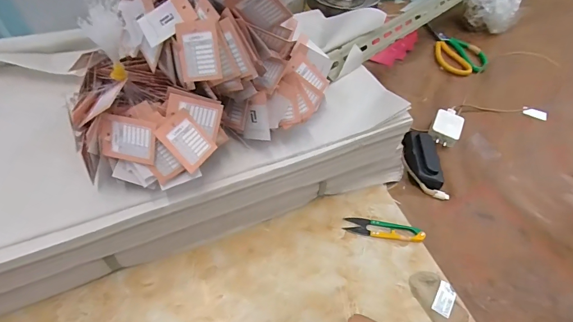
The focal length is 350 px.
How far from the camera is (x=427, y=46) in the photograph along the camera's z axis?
29.40 inches

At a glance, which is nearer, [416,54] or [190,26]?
[190,26]

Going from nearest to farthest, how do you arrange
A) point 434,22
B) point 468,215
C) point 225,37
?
point 225,37 → point 468,215 → point 434,22

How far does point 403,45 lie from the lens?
733mm

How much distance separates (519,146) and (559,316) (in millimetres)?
284

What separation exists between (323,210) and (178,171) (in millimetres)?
220

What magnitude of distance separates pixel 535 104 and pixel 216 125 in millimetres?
633

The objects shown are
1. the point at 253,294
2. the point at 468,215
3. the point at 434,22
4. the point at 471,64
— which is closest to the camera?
the point at 253,294

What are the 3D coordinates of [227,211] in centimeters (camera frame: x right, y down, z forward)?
(-7.0, 6.0, 41.7)

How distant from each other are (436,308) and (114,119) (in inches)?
15.75

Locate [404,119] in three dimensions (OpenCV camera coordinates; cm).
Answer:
(14.4, -5.1, 43.0)

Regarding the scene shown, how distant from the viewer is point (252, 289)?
411 millimetres

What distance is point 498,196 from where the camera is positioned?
52.6 cm

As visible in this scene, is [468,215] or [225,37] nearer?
[225,37]

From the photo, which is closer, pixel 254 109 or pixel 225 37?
pixel 225 37

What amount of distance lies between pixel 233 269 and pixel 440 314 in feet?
0.809

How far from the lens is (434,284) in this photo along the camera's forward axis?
0.423 meters

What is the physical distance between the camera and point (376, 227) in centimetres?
46.5

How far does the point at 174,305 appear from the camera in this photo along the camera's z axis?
395mm

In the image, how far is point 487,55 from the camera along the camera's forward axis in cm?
74.2

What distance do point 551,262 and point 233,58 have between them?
0.488m

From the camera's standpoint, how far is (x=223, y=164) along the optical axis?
15.00 inches

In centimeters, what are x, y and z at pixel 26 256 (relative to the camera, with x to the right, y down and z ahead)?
(-24.1, 8.8, 32.5)
